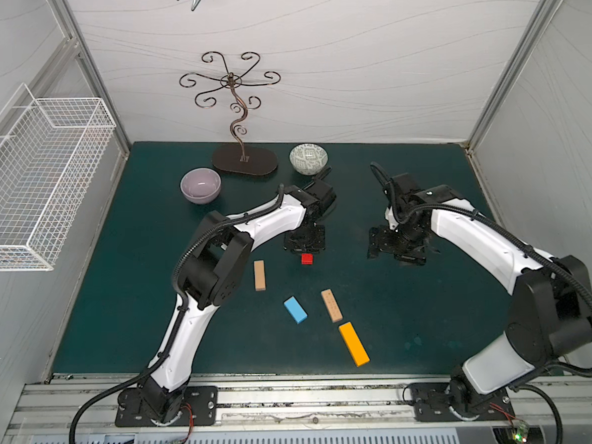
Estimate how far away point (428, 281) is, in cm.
93.2
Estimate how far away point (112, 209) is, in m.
1.088
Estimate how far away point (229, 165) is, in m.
1.166
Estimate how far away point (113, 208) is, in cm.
109.2
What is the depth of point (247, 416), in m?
0.739
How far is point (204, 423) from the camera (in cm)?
73.1
